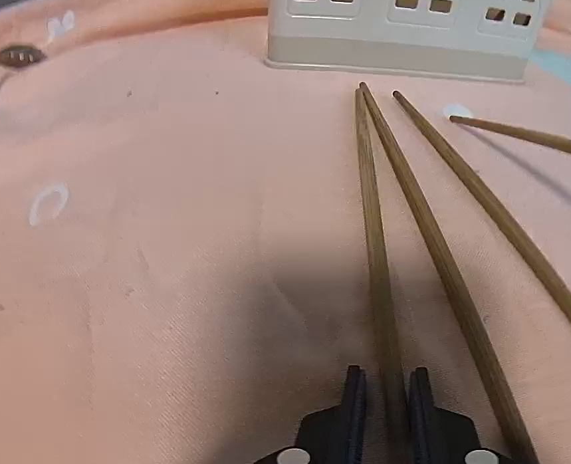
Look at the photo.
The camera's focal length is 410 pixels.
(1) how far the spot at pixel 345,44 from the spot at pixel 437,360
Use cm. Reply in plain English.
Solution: My estimate is 20.4 cm.
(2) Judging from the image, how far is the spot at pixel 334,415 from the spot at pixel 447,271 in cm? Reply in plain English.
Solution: I'd say 8.0 cm.
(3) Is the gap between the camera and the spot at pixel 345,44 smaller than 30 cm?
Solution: yes
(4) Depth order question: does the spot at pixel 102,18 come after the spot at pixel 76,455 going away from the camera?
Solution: yes
